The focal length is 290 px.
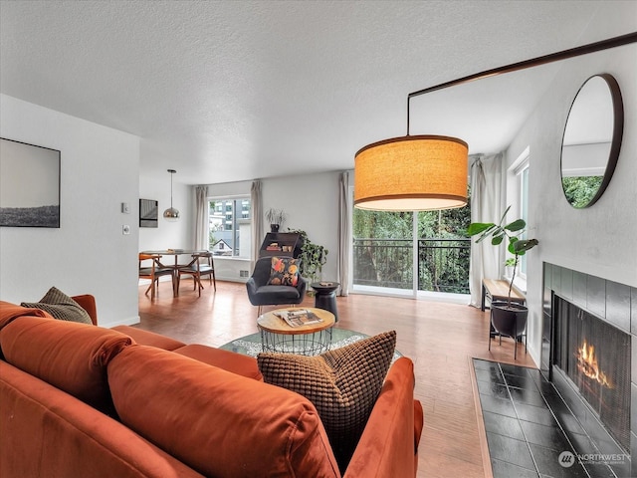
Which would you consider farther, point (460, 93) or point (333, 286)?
point (333, 286)

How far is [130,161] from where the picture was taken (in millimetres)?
3682

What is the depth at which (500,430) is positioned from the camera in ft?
5.69

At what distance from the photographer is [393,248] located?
5398mm

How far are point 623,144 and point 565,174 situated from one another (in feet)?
2.12

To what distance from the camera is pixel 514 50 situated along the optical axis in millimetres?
1979

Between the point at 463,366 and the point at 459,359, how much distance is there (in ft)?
0.45

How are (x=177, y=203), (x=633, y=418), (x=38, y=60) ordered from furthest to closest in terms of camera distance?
(x=177, y=203) → (x=38, y=60) → (x=633, y=418)

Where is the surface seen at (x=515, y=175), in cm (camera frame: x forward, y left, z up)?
(411, -274, 88)

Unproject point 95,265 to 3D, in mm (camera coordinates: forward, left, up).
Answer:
(3328, 2529, -298)

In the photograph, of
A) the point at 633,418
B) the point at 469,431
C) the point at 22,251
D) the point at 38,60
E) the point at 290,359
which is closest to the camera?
the point at 290,359

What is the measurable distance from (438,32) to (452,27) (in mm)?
79

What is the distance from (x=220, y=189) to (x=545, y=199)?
21.5 ft

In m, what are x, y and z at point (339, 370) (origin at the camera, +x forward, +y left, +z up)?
(0.91, -0.07, -0.41)

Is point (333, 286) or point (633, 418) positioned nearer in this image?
point (633, 418)

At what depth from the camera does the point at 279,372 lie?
31.3 inches

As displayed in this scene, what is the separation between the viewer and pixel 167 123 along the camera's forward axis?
10.9 ft

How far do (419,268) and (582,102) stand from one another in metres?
3.67

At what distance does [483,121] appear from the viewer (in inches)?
127

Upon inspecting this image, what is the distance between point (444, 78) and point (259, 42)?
1435mm

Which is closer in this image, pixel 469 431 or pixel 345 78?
pixel 469 431

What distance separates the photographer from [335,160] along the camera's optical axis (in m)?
4.92

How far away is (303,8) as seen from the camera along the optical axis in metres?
1.62
